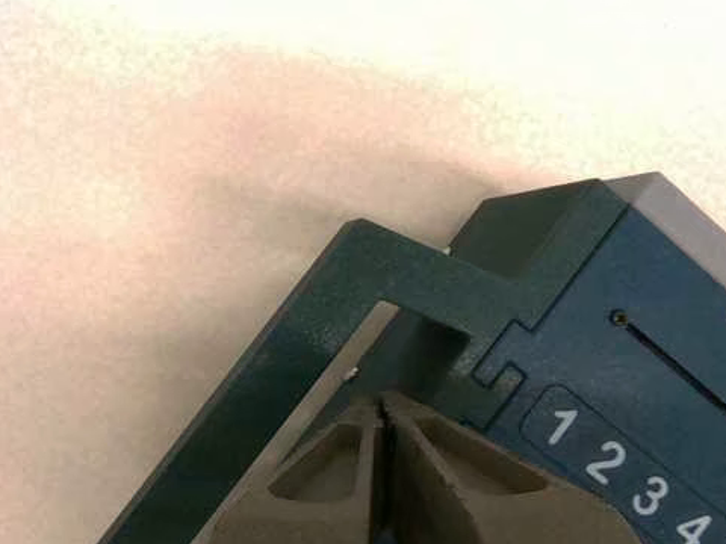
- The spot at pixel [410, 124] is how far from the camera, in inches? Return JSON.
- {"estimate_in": 9.4}
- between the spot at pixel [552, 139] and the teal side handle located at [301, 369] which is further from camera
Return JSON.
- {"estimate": "spot at pixel [552, 139]"}
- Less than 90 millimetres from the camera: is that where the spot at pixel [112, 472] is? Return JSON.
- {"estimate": false}
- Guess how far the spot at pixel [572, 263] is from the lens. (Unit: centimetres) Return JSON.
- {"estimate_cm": 15.6}
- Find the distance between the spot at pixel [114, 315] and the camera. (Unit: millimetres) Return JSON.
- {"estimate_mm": 225}
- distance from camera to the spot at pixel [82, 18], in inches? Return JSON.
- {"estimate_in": 8.7}
